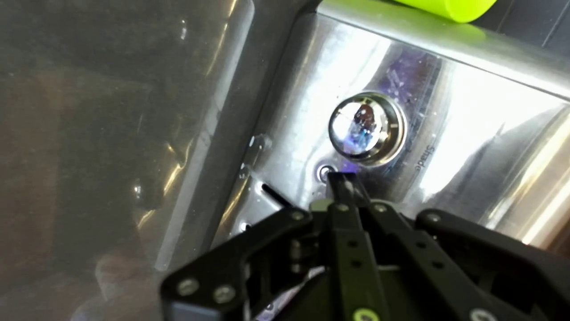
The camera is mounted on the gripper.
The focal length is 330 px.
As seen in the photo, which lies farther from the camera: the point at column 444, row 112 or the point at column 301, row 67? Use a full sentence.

Of the point at column 444, row 112 and the point at column 301, row 67, the one sitting further away is the point at column 301, row 67.

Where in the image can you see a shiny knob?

column 367, row 128

